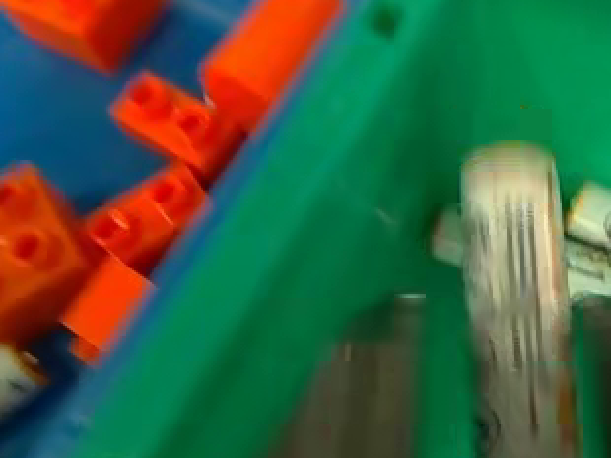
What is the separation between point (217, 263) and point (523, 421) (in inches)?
2.06

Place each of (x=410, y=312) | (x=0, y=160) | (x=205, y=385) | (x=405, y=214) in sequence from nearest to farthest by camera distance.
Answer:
1. (x=410, y=312)
2. (x=205, y=385)
3. (x=405, y=214)
4. (x=0, y=160)

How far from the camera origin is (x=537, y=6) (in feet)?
0.461

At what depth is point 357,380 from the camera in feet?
0.250

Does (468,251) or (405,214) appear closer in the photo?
(468,251)

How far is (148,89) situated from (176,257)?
0.098m

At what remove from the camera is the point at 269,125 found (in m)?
0.131

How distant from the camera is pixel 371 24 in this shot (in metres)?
0.135

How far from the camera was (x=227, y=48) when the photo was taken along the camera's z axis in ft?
0.628

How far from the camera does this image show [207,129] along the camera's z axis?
20.0 centimetres

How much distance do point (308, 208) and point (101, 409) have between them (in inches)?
1.70

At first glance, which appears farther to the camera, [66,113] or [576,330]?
[66,113]

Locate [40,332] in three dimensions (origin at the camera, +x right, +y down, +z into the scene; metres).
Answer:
(-0.065, 0.026, 0.198)

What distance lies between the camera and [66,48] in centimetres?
23.0

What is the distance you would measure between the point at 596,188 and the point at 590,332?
100 millimetres

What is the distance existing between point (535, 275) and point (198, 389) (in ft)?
0.168

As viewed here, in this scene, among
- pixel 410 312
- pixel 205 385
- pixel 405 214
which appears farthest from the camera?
pixel 405 214

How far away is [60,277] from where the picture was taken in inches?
7.45

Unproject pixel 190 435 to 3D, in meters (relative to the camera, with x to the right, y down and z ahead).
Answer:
(-0.017, 0.031, 0.117)

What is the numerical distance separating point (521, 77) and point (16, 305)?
0.126m

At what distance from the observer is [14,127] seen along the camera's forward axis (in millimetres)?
225

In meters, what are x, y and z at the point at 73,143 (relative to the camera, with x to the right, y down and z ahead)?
(-0.063, -0.023, 0.221)

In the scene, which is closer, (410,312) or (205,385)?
(410,312)
